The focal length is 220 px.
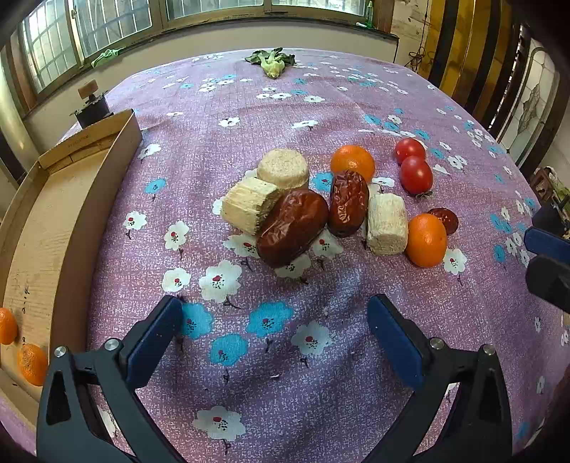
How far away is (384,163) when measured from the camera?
0.174 meters

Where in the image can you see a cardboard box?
[43, 221]

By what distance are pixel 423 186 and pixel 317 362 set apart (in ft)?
0.480

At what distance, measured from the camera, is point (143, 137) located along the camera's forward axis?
0.207m

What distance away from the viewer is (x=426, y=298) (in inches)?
4.32

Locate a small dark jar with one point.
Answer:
(93, 107)

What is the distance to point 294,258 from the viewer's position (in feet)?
0.395

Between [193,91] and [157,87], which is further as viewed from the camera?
[157,87]

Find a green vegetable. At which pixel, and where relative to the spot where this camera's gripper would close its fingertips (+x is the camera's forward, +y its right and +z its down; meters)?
[273, 62], offset (0.160, -0.002, -0.325)

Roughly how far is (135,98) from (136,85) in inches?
5.05

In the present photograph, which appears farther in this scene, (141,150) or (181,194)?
(141,150)

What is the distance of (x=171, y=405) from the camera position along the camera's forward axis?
78 mm

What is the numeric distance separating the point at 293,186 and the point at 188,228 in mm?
72

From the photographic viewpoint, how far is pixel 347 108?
0.763 ft

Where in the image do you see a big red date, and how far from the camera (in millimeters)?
[290, 228], 111 millimeters

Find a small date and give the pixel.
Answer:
[444, 220]

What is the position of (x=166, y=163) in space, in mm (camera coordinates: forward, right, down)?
(178, -100, -65)

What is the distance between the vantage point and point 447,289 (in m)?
0.110

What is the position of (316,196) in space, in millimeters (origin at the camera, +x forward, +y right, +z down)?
(117, 23, -20)

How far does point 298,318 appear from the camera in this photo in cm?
10.7

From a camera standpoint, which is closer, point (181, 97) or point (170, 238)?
point (170, 238)

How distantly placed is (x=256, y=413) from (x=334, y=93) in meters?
0.354
